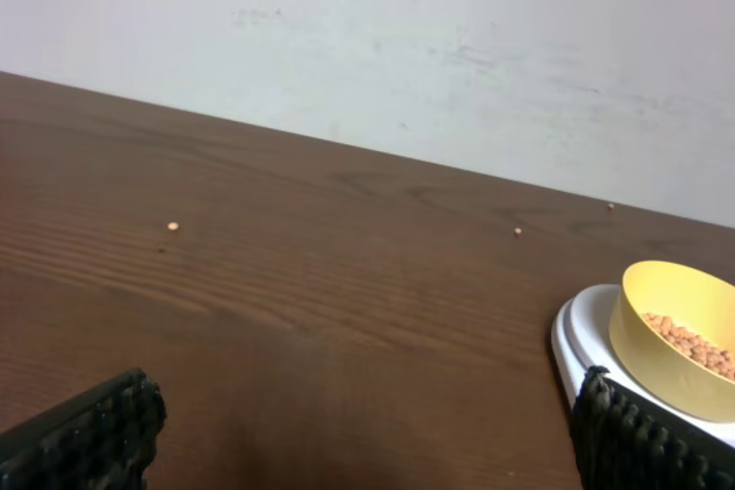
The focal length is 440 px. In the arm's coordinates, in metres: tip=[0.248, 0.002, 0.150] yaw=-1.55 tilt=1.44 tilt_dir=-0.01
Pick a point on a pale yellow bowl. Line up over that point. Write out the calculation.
Pale yellow bowl: at (670, 290)
Where the gripper would land: below the image
Offset right in the image ≈ 0.252 m
Offset up in the image ≈ 0.202 m
Image right, in the arm's axes = (cos(yaw), sin(yaw)) = (cos(-1.55), sin(-1.55)) = (0.021, -1.000)
Image up, in the arm's axes = (-sin(yaw), cos(yaw)) = (1.000, 0.021)
Move = offset right × image right + offset up × image up = 0.252 × (0.021, -1.000) + 0.202 × (1.000, 0.021) = (0.207, -0.248) m
Target = tip + move = (0.248, 0.002) + (0.207, -0.248) = (0.455, -0.246) m
Distance to move = √(0.207² + (-0.248)²) = 0.323 m
Lined up already (within 0.02 m)? 0.323 ≥ 0.02, so no
